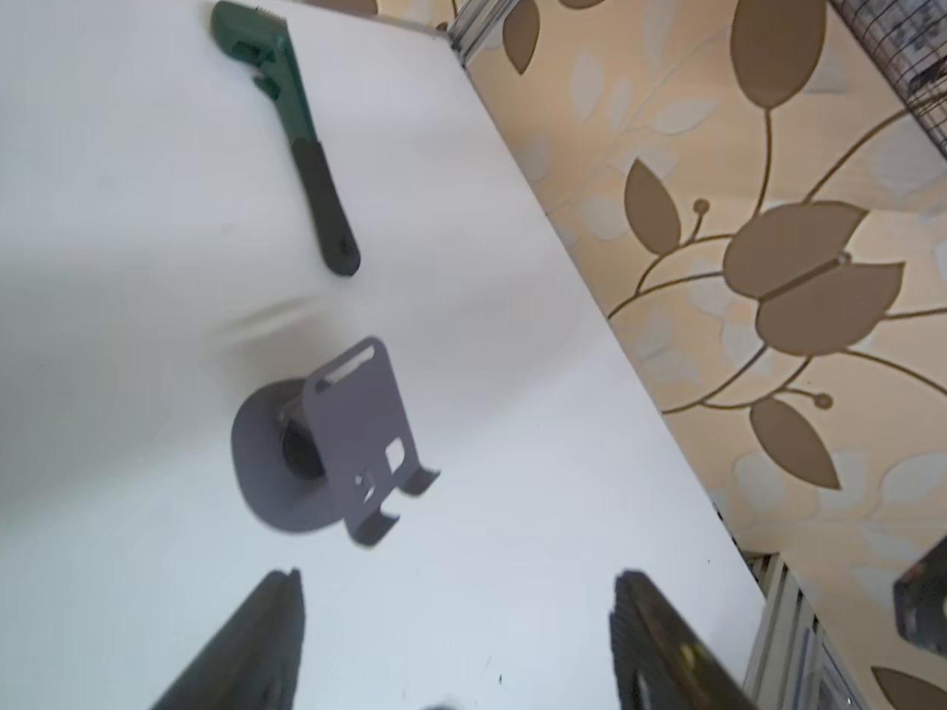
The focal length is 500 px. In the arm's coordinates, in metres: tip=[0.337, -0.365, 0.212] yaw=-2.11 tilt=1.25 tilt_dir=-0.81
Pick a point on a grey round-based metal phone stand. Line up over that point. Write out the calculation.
Grey round-based metal phone stand: pixel (323, 446)
Spot straight below the gripper: (177, 683)
Error right in the image ≈ 0.018 m
Error up in the image ≈ 0.082 m
Image right, in the arm's axes = (cos(yaw), sin(yaw)) = (cos(-2.11), sin(-2.11)) = (-0.513, -0.858)
Image up, in the arm's axes = (-sin(yaw), cos(yaw)) = (0.858, -0.513)
Move = error right * image right + error up * image up = 0.018 * (-0.513, -0.858) + 0.082 * (0.858, -0.513) = (0.061, -0.058) m
New position = tip + move = (0.337, -0.365) + (0.061, -0.058) = (0.398, -0.423) m
Length of the move = sqrt(0.061^2 + (-0.058)^2) = 0.084 m
Already lined up (within 0.02 m)? 0.084 >= 0.02, so no
